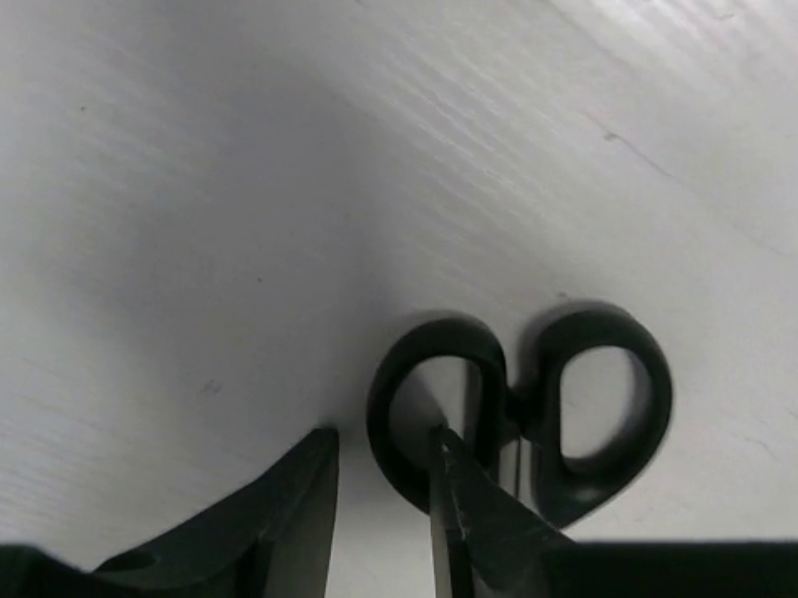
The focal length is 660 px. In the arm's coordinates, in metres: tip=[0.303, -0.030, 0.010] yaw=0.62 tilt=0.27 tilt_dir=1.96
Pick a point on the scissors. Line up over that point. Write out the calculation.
Scissors: pixel (571, 487)
Where the gripper would land: (381, 441)
Offset right in the picture ≈ 0.044 m
Offset up in the picture ≈ -0.012 m
Picture right, in the arm's axes = (cos(yaw), sin(yaw)) = (cos(0.62), sin(0.62)) = (0.814, 0.581)
Picture up, in the arm's axes = (-sin(yaw), cos(yaw)) = (-0.581, 0.814)
Move = offset right · picture right + offset up · picture up = 0.044 · (0.814, 0.581) + (-0.012) · (-0.581, 0.814) = (0.043, 0.016) m
New position = tip + move = (0.303, -0.030) + (0.043, 0.016) = (0.346, -0.014) m
Length of the move = √(0.043² + 0.016²) = 0.046 m
Lined up to begin with (within 0.02 m)? 0.046 ≥ 0.02, so no
